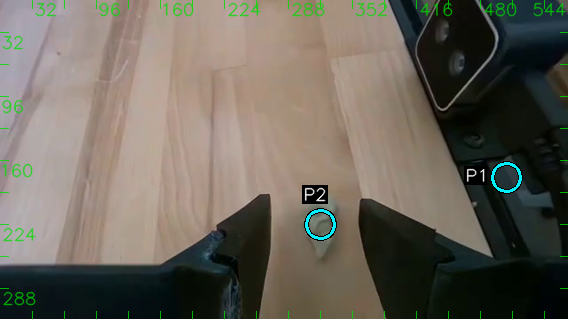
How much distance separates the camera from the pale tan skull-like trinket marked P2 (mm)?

121

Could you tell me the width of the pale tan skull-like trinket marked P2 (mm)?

13

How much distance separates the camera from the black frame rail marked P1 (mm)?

120

